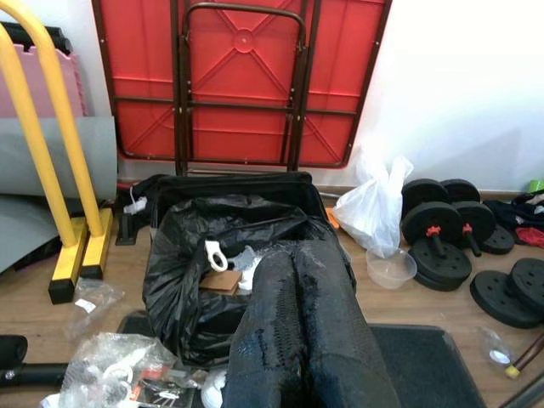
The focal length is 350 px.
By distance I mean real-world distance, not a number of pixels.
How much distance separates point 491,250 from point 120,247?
1357 millimetres

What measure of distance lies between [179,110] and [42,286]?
65.1 cm

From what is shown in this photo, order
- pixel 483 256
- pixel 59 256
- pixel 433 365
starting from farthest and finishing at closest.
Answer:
pixel 483 256 → pixel 59 256 → pixel 433 365

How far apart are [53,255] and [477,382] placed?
50.33 inches

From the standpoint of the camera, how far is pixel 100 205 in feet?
3.914

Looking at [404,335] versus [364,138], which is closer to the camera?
[404,335]

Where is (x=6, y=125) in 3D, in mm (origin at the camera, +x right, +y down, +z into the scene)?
(-735, -224, 936)

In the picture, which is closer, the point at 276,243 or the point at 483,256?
the point at 276,243

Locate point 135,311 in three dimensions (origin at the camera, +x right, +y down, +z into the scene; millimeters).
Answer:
(-391, 288, 960)

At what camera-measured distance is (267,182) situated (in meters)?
1.010

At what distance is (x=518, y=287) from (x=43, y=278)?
4.804 feet

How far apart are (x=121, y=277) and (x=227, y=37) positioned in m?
0.786

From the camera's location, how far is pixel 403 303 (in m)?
1.093

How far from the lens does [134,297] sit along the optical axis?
3.270 ft

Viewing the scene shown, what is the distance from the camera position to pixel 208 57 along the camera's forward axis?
1050mm

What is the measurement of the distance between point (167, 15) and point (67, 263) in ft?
2.506

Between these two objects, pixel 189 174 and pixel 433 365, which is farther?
pixel 189 174

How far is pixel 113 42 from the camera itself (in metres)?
0.999

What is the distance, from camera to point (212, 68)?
1.069 metres

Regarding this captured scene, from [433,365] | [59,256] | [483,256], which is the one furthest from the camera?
[483,256]

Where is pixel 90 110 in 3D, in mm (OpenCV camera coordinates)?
(-623, -323, 1153)

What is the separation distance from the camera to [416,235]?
125.7 cm

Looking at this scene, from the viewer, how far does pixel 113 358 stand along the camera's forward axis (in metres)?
0.812
